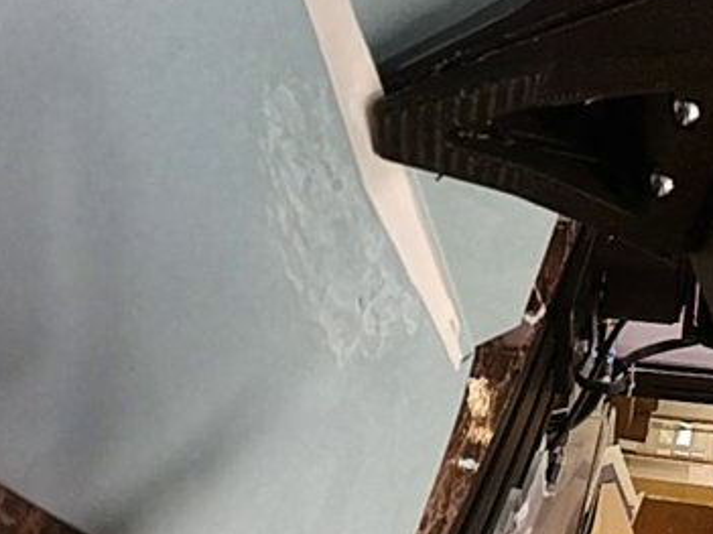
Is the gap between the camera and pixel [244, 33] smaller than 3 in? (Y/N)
N
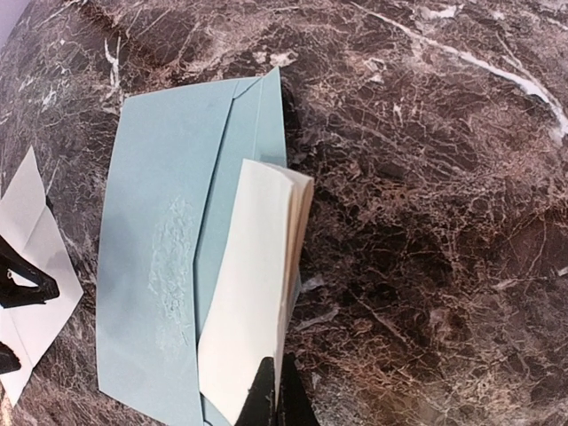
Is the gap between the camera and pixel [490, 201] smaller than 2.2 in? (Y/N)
N
